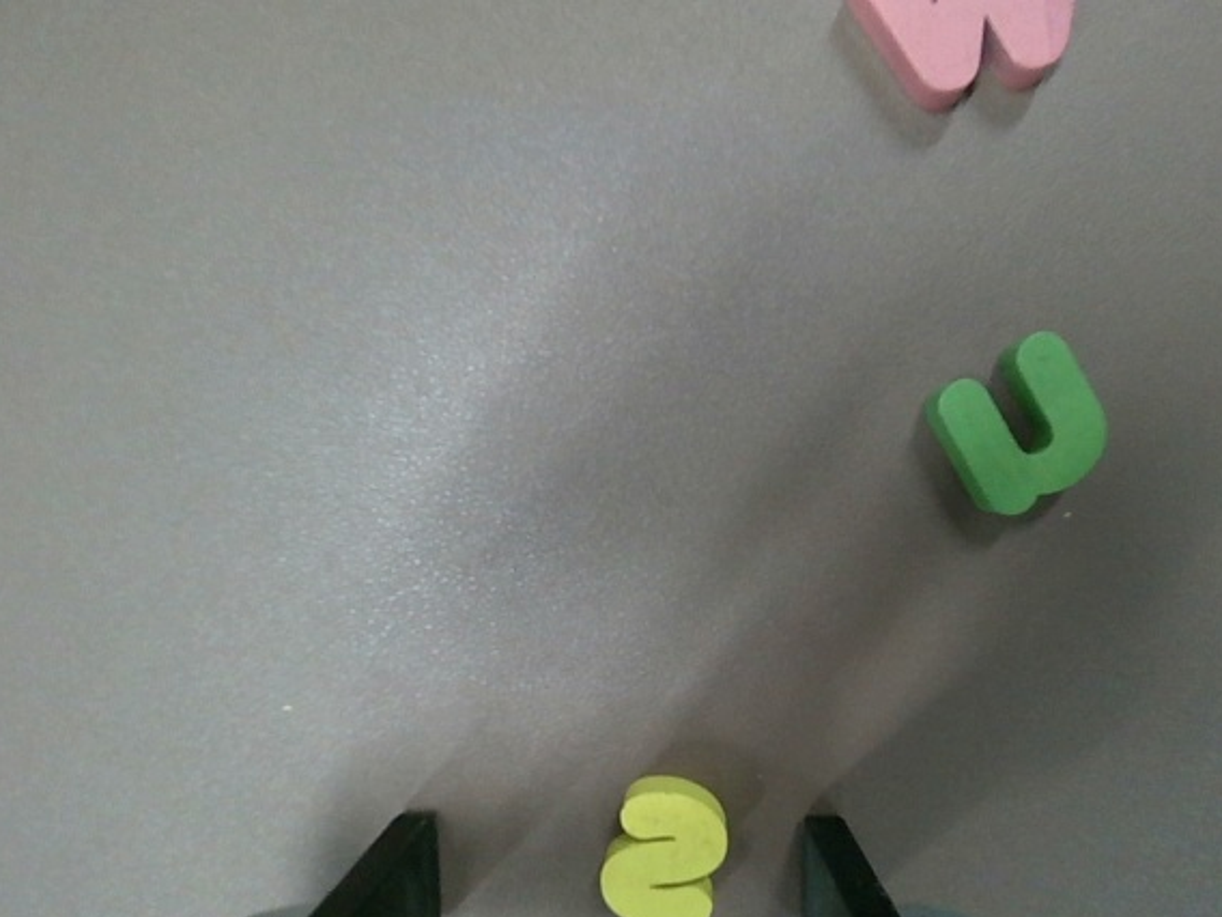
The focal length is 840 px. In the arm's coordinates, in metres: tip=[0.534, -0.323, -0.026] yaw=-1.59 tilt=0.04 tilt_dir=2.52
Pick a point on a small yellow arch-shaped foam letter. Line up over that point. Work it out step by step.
Small yellow arch-shaped foam letter: at (652, 881)
Spot straight below the gripper: (619, 841)
Offset right in the picture ≈ 0.007 m
Offset up in the picture ≈ 0.004 m
Picture right, in the arm's axes = (cos(yaw), sin(yaw)) = (cos(-1.59), sin(-1.59)) = (-0.019, -1.000)
Picture up, in the arm's axes = (-sin(yaw), cos(yaw)) = (1.000, -0.019)
Move = offset right * picture right + offset up * picture up = 0.007 * (-0.019, -1.000) + 0.004 * (1.000, -0.019) = (0.004, -0.007) m
Goal = tip + move = (0.534, -0.323) + (0.004, -0.007) = (0.538, -0.330) m
Distance to move = sqrt(0.004^2 + (-0.007)^2) = 0.008 m
Lined up before the move (within 0.02 m)? 0.008 < 0.02, so yes
